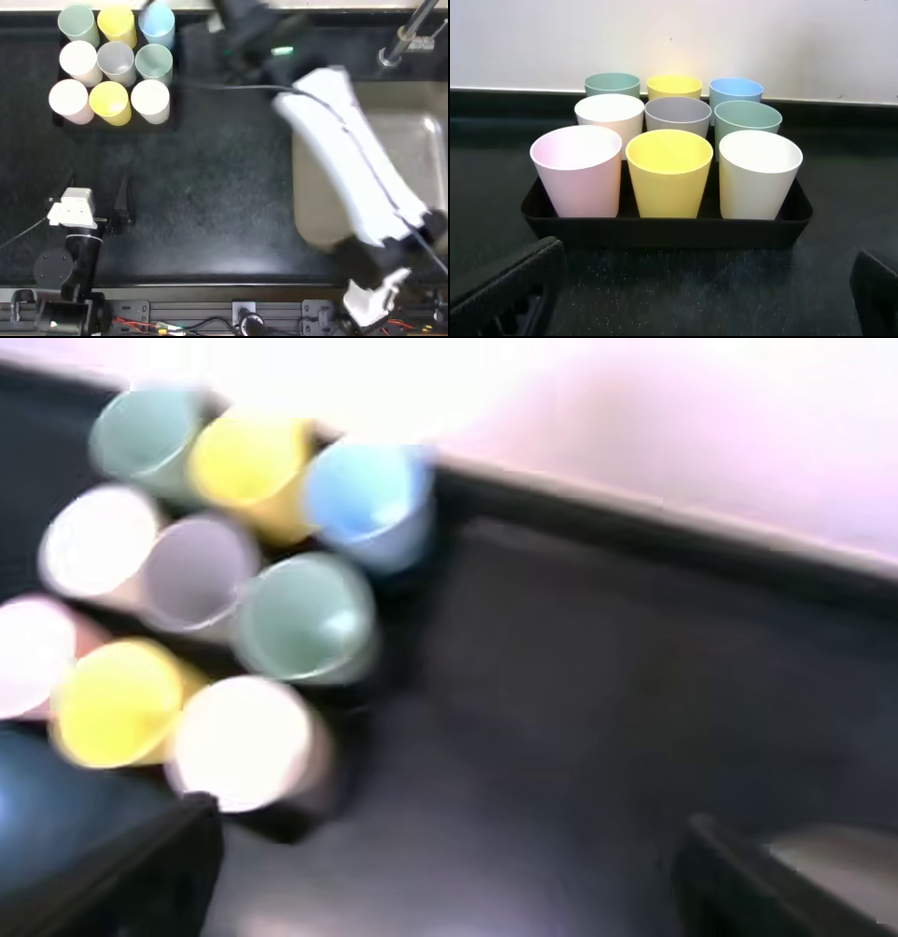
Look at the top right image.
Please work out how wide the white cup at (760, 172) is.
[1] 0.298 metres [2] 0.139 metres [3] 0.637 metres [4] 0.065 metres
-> 4
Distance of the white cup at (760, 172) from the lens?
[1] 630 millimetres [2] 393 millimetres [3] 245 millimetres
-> 3
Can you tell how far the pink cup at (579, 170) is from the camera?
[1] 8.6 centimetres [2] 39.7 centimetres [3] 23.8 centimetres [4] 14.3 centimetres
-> 3
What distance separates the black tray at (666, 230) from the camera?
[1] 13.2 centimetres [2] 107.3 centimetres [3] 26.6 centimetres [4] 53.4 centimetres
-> 3
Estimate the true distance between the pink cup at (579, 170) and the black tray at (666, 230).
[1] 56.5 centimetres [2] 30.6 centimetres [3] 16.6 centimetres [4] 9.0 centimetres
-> 4
